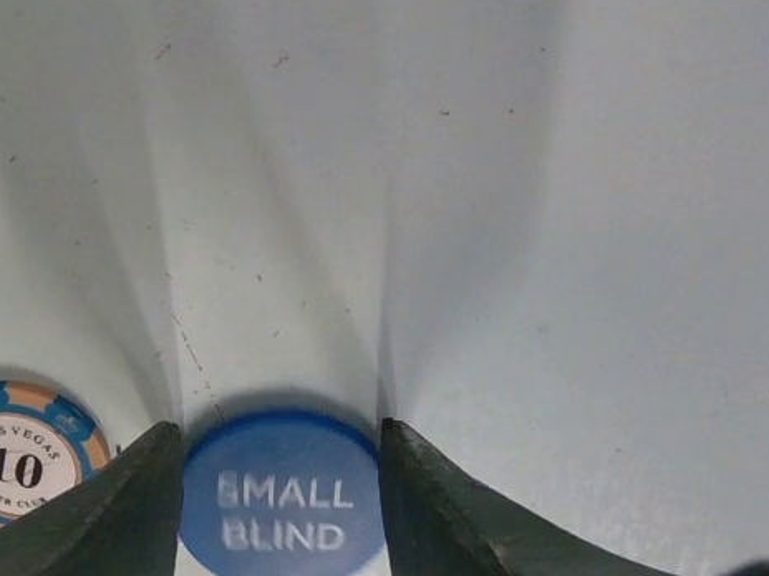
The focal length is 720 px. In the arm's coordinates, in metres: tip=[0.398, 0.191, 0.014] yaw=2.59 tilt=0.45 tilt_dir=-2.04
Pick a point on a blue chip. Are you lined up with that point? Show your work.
Blue chip: pixel (279, 523)
Going straight down, the gripper lands at: (280, 435)
Error right in the picture ≈ 0.000 m
Error up in the picture ≈ -0.020 m
Picture right, in the arm's axes = (cos(yaw), sin(yaw)) = (cos(2.59), sin(2.59)) = (-0.852, 0.524)
Picture up, in the arm's axes = (-sin(yaw), cos(yaw)) = (-0.524, -0.852)
Move = error right · picture right + error up · picture up = 0.000 · (-0.852, 0.524) + (-0.020) · (-0.524, -0.852) = (0.010, 0.017) m
Goal = tip + move = (0.398, 0.191) + (0.010, 0.017) = (0.408, 0.208) m
Distance to move = √(0.010² + 0.017²) = 0.01972 m
Lined up (within 0.02 m)? 0.01972 < 0.02, so yes
